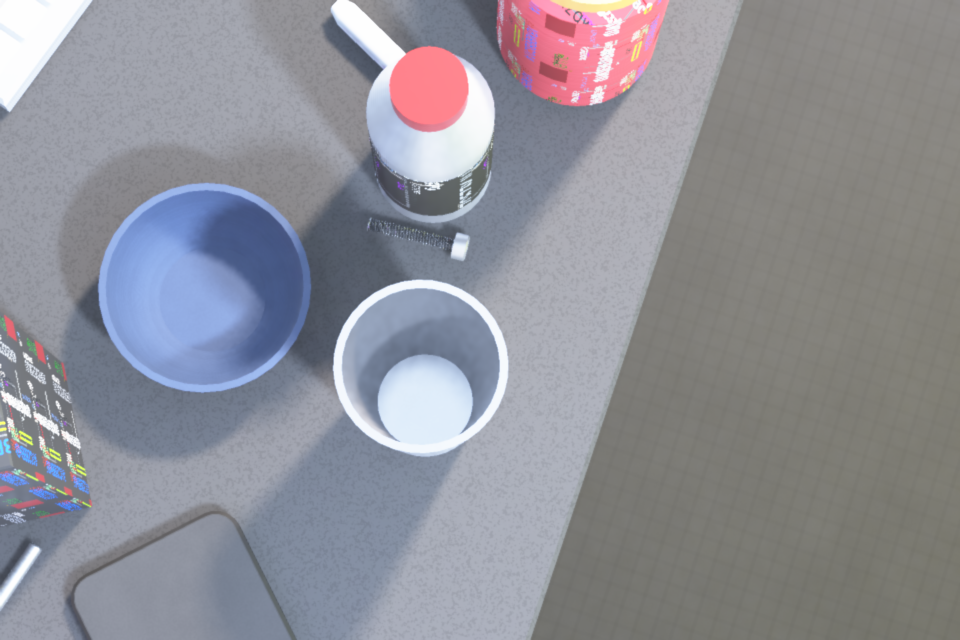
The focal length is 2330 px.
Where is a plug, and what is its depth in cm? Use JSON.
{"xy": [366, 33], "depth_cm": 100.7}
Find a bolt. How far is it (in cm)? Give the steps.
Pixel: (419, 236)
Opposite edges: (368, 223), (467, 248)
Size in pixels = √((467 − 368)² + (248 − 223)²) = 102 px
Actual size ≈ 4.4 cm
Distance = focal length × actual size / size in pixels = 2330 × 4.4 / 102 = 100.5 cm
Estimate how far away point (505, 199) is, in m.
1.01
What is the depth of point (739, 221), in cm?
174.4
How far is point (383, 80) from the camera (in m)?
0.91
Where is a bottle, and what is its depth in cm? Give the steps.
Pixel: (431, 134)
Opposite edges: (369, 135), (493, 135)
Size in pixels = 493 − 369 = 124 px
Actual size ≈ 4.9 cm
Distance = focal length × actual size / size in pixels = 2330 × 4.9 / 124 = 92.1 cm
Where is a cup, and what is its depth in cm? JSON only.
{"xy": [420, 367], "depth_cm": 99.3}
